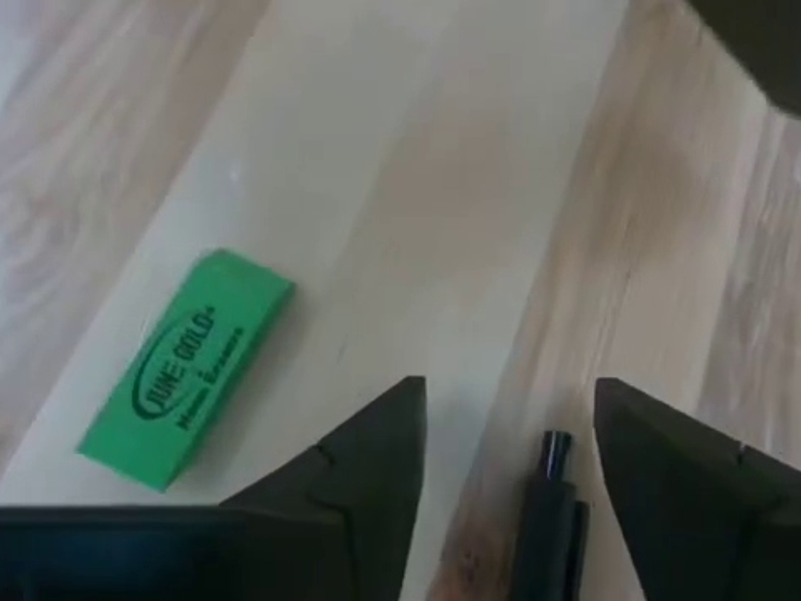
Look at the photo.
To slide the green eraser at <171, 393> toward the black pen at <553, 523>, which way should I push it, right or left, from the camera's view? right
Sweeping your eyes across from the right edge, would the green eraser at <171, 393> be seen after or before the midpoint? after
